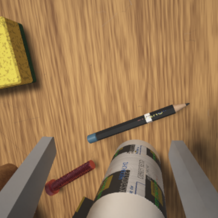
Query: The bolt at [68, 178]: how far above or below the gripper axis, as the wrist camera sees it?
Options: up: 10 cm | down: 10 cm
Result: down: 10 cm
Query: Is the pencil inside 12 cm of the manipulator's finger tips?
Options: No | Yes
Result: Yes
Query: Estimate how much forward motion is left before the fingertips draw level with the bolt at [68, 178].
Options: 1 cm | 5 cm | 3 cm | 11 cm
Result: 5 cm
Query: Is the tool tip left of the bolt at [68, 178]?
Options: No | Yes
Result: No
